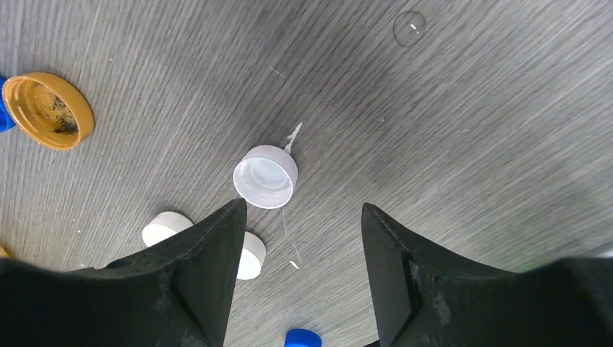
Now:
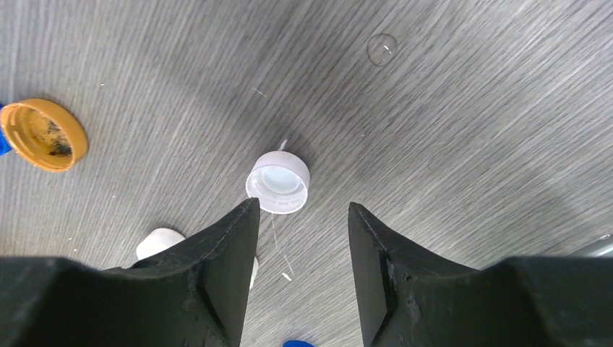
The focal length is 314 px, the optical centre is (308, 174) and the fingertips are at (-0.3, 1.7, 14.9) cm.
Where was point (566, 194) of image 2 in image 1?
[591, 188]
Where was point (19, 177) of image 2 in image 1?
[22, 155]
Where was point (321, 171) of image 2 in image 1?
[336, 157]
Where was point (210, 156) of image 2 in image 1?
[221, 138]
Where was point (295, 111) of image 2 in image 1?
[312, 93]
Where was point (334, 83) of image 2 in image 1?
[356, 64]
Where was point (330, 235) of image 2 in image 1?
[342, 223]
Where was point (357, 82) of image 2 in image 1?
[380, 64]
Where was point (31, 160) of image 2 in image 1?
[35, 137]
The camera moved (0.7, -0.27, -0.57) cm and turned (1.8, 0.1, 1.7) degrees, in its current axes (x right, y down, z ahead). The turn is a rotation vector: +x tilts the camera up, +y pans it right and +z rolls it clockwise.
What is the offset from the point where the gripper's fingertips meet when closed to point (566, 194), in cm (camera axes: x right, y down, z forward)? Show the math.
In image 1: (591, 188)
Lens distortion: small
Corrected for the turn = (591, 188) rotated by (-1.8, -0.1, -1.7) degrees = (591, 189)
Parallax in x = 591 - 566 = 25 px
Pixels from centre = 591 - 308 = 283 px
Depth = (focal length * move right - pixels from centre * move ahead) / parallax = (314 * 0.7 - 283 * (-0.57)) / 25 = (219.8 - (-161.31)) / 25 = 381.11 / 25 = 15.2 cm
Right of the camera ~ 12.7 cm
Down from the camera ~ 1.0 cm
Offset = (right, down, depth) - fingertips = (12.7, 1.0, 15.2) - (-0.3, 1.7, 14.9) = (13.0, -0.7, 0.3) cm
Between the fingers? no
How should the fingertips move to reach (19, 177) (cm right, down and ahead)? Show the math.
In image 1: (22, 155)
Lens distortion: small
Corrected for the turn = (22, 155) rotated by (-1.8, -0.1, -1.7) degrees = (21, 173)
Parallax in y = 173 - 177 = -4 px, too small to triangulate
Depth ~ 20.3 cm
Right of the camera ~ -19.0 cm
Down from the camera ~ 0.2 cm
Offset = (right, down, depth) - fingertips = (-19.0, 0.2, 20.3) - (-0.3, 1.7, 14.9) = (-18.7, -1.5, 5.4) cm
Between the fingers? no
